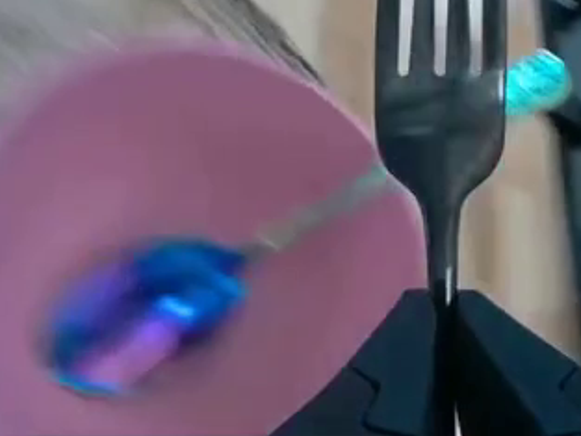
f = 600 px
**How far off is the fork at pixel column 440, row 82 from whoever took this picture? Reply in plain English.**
The depth at the fork at pixel column 440, row 82 is 4.1 inches.

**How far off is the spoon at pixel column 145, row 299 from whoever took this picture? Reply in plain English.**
The depth at the spoon at pixel column 145, row 299 is 8.9 inches.

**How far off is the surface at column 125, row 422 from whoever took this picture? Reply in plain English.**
The depth at the surface at column 125, row 422 is 8.5 inches.

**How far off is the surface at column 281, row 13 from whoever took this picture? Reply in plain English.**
The depth at the surface at column 281, row 13 is 12.6 inches.

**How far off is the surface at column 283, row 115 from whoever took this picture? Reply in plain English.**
The depth at the surface at column 283, row 115 is 8.6 inches.

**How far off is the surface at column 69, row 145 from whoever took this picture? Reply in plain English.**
The depth at the surface at column 69, row 145 is 7.9 inches.

